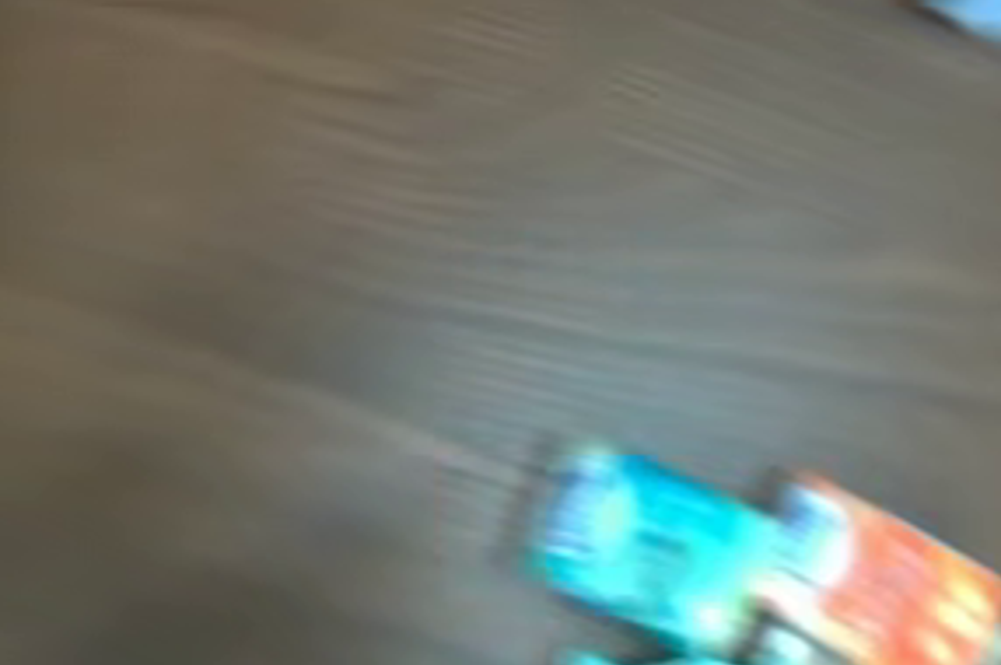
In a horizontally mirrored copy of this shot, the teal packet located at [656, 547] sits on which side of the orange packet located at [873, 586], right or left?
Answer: right
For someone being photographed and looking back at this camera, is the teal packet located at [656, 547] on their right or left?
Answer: left
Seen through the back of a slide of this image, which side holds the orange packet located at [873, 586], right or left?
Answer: left
